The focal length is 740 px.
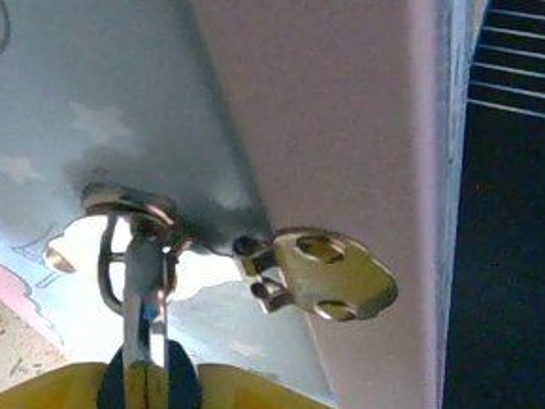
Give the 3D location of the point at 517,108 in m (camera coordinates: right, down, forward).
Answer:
(0.226, -0.092, 0.731)

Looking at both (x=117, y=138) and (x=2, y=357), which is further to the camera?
(x=2, y=357)

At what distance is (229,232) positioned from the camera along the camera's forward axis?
93mm

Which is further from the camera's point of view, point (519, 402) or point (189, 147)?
point (519, 402)

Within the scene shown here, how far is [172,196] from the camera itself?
9.0cm

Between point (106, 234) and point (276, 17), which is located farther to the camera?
point (106, 234)

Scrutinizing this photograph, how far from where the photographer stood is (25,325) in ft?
0.608

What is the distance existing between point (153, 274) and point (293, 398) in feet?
0.069

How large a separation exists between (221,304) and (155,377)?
41 millimetres

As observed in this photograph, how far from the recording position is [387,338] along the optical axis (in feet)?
0.366

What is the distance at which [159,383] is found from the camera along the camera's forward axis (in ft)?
0.262

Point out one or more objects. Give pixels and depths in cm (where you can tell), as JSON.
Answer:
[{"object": "small ring", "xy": [108, 204]}, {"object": "padlock", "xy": [142, 262], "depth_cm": 8.9}]

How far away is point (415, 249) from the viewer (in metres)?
0.085

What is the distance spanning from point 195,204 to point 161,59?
0.087 ft

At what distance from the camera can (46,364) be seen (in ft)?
0.654

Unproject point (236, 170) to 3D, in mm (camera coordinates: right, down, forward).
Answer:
(-4, -4, 80)

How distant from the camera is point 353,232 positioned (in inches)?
3.34

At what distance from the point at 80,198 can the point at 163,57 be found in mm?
38
